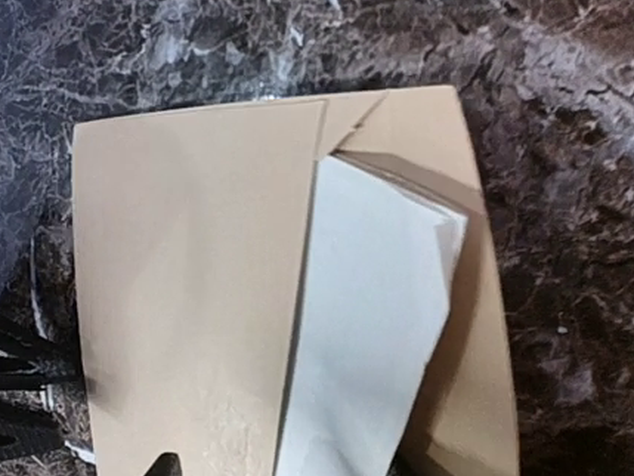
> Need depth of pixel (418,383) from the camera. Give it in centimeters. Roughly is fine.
about 10cm
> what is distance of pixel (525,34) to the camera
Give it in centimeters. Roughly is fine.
about 10cm
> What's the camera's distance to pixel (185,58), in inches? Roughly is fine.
about 5in
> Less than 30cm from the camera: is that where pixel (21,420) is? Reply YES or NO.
YES
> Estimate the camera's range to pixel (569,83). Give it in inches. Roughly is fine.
about 4in
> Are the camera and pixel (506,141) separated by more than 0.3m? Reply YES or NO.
NO
